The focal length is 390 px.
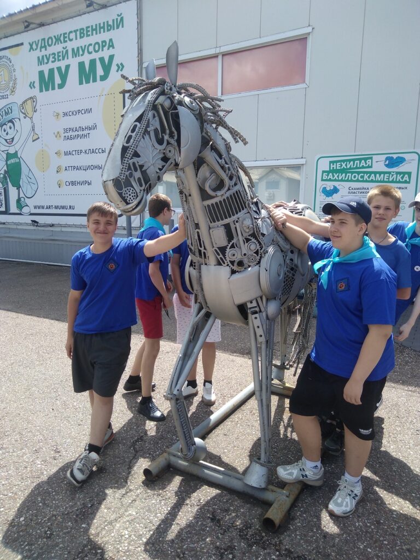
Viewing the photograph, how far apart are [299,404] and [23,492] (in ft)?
5.66

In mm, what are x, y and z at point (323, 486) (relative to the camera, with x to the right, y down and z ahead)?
(697, 1271, 2395)

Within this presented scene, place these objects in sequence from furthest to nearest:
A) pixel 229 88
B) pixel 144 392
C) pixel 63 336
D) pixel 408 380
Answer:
pixel 229 88
pixel 63 336
pixel 408 380
pixel 144 392

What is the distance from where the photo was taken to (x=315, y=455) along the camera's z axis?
2305mm

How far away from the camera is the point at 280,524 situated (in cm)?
205

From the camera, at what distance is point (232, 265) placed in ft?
7.04

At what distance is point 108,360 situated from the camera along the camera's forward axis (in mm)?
2523

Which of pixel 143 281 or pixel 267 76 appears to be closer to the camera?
pixel 143 281

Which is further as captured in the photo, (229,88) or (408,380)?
(229,88)

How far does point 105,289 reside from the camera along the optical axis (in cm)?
257

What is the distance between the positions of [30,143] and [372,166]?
335 inches

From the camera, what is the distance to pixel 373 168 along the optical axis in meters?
6.04

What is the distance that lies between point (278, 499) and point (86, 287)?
1738mm

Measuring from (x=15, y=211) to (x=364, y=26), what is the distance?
9.27 m

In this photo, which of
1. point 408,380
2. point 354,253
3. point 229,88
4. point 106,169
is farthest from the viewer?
point 229,88

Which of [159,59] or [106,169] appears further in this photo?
[159,59]

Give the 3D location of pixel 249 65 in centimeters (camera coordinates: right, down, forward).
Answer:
(70, -379, 689)

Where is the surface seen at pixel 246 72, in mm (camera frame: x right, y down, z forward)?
(649, -3702, 6957)

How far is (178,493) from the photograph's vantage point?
7.63 ft

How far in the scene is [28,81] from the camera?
9.91 metres

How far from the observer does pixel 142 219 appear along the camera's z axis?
8.58 metres

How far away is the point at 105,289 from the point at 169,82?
1.32 meters

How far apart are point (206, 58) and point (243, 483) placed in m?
7.33
